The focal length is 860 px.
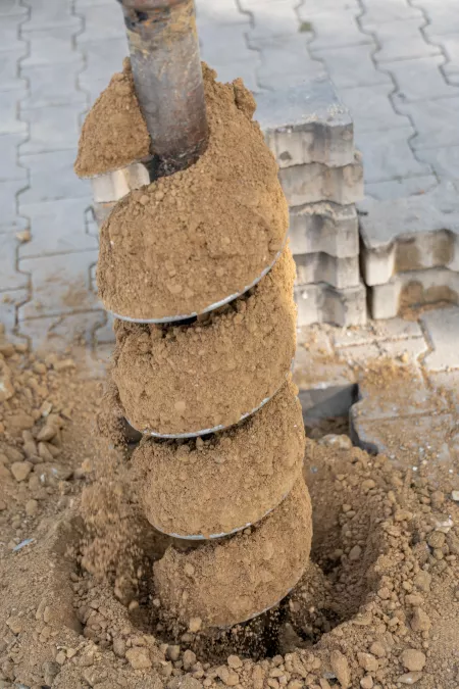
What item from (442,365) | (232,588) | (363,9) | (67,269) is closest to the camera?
(232,588)

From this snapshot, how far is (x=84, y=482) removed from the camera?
381cm

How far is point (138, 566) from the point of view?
335 cm

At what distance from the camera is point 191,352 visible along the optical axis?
236cm

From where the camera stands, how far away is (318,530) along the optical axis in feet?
11.7

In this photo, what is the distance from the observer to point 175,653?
9.59ft

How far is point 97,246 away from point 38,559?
2.33 m

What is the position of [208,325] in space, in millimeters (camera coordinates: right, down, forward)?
(-58, -54, 2381)

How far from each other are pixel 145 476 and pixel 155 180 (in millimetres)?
976

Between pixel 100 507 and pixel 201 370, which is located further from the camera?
pixel 100 507

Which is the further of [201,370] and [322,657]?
[322,657]

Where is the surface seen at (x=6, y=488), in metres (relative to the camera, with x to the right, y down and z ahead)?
(-0.98, 0.63, 3.76)

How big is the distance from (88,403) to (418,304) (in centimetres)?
178

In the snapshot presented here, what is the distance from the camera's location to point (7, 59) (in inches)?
267

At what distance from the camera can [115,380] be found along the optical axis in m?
2.56

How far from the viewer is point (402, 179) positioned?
5.23 m

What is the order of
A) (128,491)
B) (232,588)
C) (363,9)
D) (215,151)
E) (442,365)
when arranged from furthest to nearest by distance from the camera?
(363,9) → (442,365) → (128,491) → (232,588) → (215,151)

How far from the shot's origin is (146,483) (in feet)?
8.98

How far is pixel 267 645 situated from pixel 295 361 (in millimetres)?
1563

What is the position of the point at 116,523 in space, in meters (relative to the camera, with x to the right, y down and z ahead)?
(-0.44, 0.70, 3.37)

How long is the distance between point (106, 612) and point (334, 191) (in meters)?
2.13

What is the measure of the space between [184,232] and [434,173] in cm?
346

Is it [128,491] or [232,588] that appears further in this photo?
[128,491]
